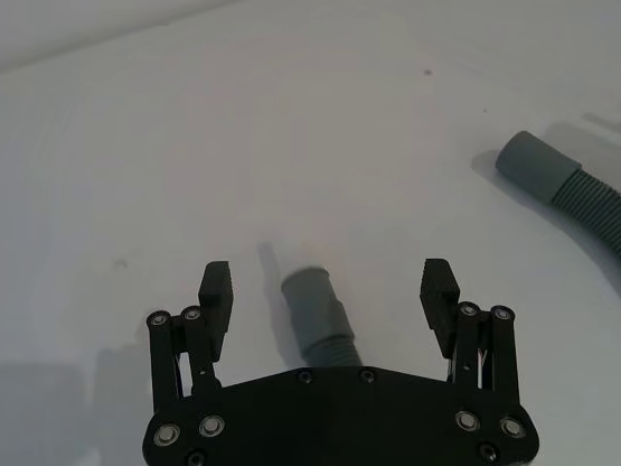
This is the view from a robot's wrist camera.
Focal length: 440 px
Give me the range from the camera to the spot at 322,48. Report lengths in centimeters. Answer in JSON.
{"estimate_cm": 30.9}
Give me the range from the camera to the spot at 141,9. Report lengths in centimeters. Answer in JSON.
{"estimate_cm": 34.2}
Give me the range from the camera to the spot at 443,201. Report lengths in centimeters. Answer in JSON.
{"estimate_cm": 24.7}
